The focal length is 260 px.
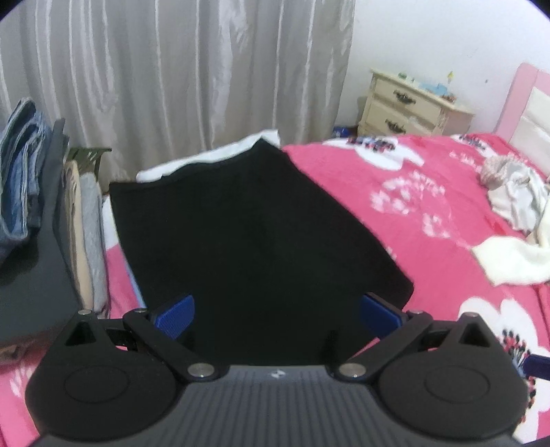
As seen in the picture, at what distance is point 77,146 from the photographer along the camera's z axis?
2.680ft

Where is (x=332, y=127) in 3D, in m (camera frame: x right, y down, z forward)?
(0.330, -0.641, 1.426)

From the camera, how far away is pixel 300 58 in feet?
3.452

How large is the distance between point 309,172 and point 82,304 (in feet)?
1.131

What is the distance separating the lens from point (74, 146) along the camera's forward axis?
0.813 meters

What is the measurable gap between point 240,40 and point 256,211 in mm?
1039

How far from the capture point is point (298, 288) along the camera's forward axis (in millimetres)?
218

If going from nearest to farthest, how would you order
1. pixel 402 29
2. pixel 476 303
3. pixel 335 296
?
1. pixel 335 296
2. pixel 476 303
3. pixel 402 29

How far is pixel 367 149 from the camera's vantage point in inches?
19.01

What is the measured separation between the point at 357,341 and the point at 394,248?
0.156 meters

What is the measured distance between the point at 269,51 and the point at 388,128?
781 mm

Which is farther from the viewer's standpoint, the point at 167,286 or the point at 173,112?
the point at 173,112

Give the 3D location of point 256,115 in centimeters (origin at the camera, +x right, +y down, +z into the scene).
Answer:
(-10.5, -60.0, 120.1)

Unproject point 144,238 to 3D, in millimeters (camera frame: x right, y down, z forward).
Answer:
(-127, 4, 222)

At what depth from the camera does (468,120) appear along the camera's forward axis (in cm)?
103.5

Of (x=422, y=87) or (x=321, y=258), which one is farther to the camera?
(x=422, y=87)

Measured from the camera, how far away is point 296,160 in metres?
0.410

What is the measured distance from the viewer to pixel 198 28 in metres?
0.765

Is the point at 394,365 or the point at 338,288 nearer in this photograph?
the point at 394,365

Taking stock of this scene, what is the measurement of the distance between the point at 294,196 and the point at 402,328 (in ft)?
0.735

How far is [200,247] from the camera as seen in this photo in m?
0.230

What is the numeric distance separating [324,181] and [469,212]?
303 millimetres

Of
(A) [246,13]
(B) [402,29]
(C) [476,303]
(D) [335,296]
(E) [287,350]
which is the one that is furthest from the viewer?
(B) [402,29]
